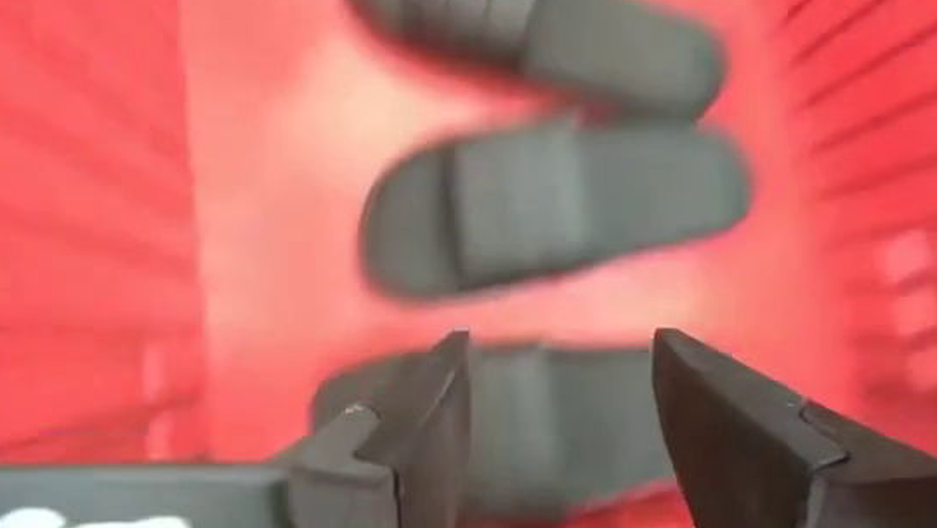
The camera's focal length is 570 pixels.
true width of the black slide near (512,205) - 3 inches
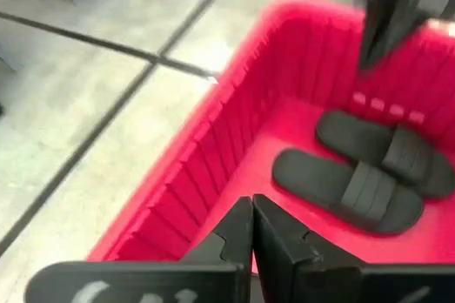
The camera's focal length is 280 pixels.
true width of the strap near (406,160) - 3 inches
